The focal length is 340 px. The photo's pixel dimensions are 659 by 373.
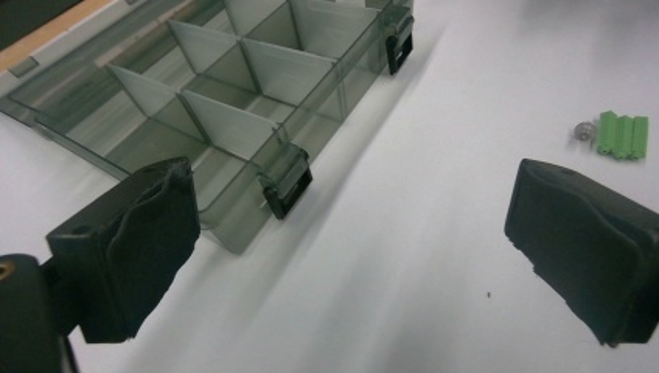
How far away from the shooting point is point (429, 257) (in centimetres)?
14.5

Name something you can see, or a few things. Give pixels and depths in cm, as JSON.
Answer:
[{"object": "box", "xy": [226, 223], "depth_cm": 13.5}]

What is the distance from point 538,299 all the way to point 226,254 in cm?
13.4

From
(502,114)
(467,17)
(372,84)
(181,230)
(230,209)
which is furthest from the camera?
(467,17)

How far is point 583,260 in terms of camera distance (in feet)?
0.224

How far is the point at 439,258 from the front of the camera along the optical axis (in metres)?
0.144

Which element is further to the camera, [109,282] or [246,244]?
[246,244]

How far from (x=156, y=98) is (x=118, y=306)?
0.529ft

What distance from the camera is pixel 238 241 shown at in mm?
152

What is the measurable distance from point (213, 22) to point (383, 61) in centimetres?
13.1

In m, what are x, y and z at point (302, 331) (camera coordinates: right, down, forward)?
(-0.011, 0.058, 0.135)

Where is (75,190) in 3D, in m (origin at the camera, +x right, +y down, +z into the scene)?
(-0.151, 0.002, 0.198)

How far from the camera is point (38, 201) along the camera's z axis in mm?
198

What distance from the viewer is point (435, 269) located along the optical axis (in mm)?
142

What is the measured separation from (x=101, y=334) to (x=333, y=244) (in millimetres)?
103

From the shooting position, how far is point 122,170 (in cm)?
14.1

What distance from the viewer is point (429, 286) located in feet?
0.454

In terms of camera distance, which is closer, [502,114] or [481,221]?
[481,221]
